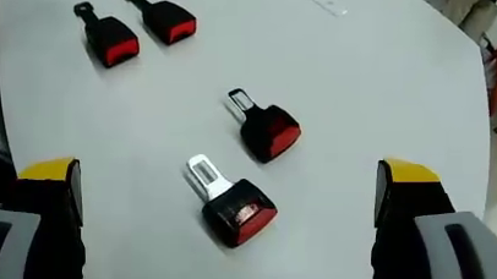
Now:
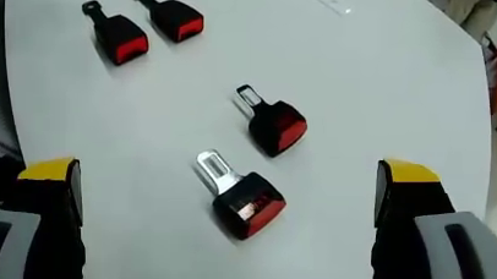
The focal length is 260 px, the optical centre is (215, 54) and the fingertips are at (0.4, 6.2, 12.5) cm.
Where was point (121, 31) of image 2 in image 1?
[112, 33]
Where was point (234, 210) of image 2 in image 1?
[223, 217]
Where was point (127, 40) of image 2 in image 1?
[118, 43]
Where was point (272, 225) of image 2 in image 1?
[263, 233]
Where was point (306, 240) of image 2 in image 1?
[299, 247]
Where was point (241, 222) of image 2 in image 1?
[230, 230]
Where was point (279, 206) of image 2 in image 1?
[270, 214]
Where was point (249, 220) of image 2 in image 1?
[239, 228]
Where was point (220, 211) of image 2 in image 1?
[210, 218]
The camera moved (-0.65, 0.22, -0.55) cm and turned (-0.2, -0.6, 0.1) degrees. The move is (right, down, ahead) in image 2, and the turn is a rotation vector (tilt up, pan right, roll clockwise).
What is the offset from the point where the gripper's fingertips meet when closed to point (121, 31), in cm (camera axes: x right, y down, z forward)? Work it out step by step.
Match in image 1: (112, 33)
Lens distortion: small
Without the rotation = (112, 33) rotated by (0.2, 0.6, -0.1) degrees = (115, 32)
Parallax in x = 115 - 121 = -6 px, too small to triangulate
Depth ≈ 32.0 cm
Right of the camera ≈ -12.2 cm
Down from the camera ≈ -3.0 cm
From the fingertips = (right, down, depth) - fingertips = (-12.2, -3.0, 32.0) - (0.4, 6.2, 12.5) = (-12.6, -9.2, 19.5) cm
Is that point where the fingertips would close? no
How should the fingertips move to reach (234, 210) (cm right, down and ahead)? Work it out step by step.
Match in image 1: (223, 217)
Lens distortion: too large to triangulate
Depth ≈ 18.4 cm
Right of the camera ≈ 1.5 cm
Down from the camera ≈ 12.7 cm
From the fingertips = (right, down, depth) - fingertips = (1.5, 12.7, 18.4) - (0.4, 6.2, 12.5) = (1.1, 6.5, 5.9) cm
Is that point where the fingertips would close? no
